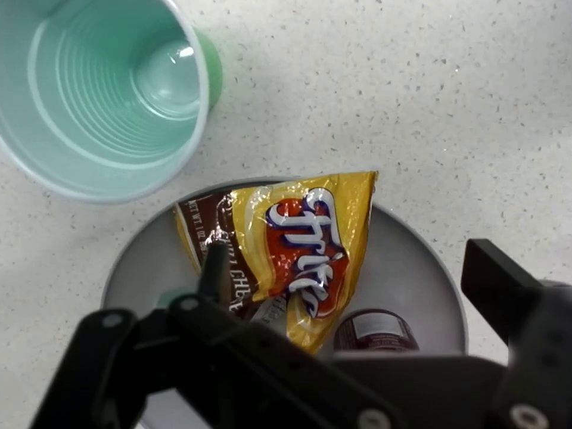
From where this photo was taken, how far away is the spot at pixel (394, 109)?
10.6 inches.
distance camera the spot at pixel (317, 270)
9.7 inches.
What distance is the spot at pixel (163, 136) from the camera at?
9.6 inches.
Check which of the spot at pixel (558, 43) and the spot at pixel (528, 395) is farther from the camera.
The spot at pixel (558, 43).
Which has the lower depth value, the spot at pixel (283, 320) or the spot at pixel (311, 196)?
The spot at pixel (311, 196).
